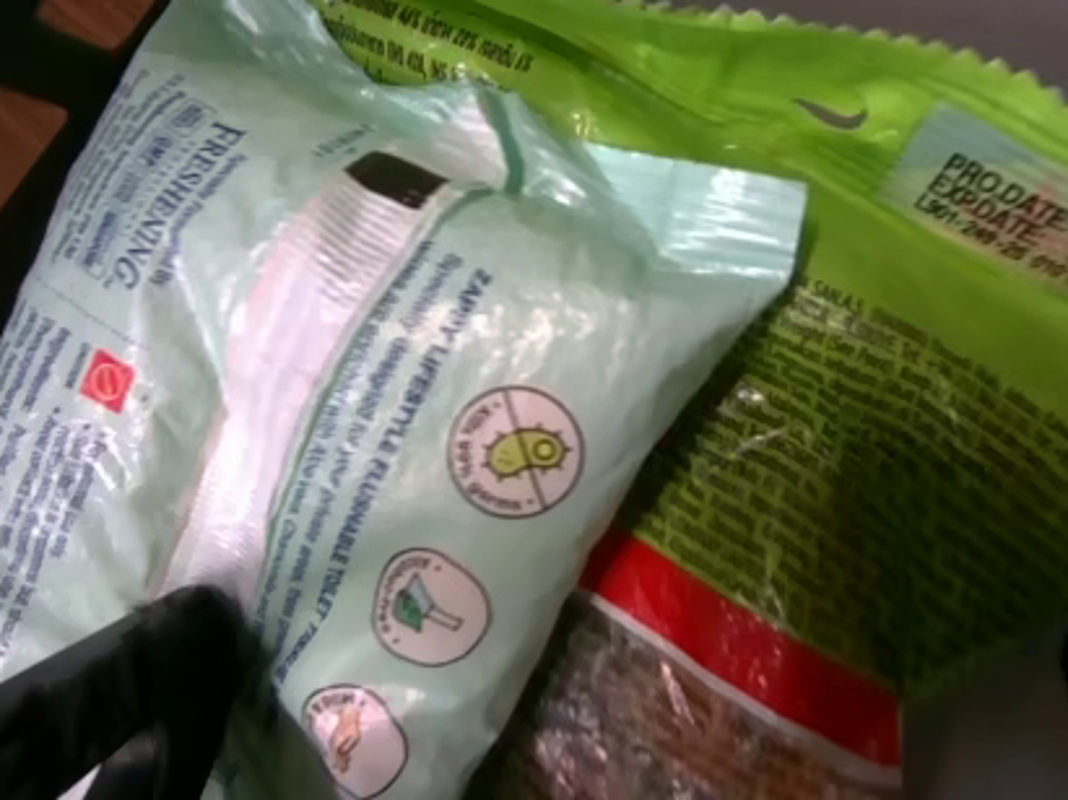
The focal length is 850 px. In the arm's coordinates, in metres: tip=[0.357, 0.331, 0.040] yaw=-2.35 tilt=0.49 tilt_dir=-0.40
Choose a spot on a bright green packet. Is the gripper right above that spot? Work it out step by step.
Bright green packet: at (827, 445)
Where the gripper would land: (652, 620)
Gap right in the picture ≈ 0.020 m
Gap up in the picture ≈ 0.021 m
Picture right, in the arm's axes = (cos(yaw), sin(yaw)) = (cos(-2.35), sin(-2.35)) = (-0.703, -0.711)
Picture up, in the arm's axes = (-sin(yaw), cos(yaw)) = (0.711, -0.703)
Move = gap right × picture right + gap up × picture up = 0.020 × (-0.703, -0.711) + 0.021 × (0.711, -0.703) = (0.001, -0.029) m
New position = tip + move = (0.357, 0.331) + (0.001, -0.029) = (0.358, 0.302) m
Length of the move = √(0.001² + (-0.029)²) = 0.029 m
Lined up (within 0.02 m)? 0.029 ≥ 0.02, so no
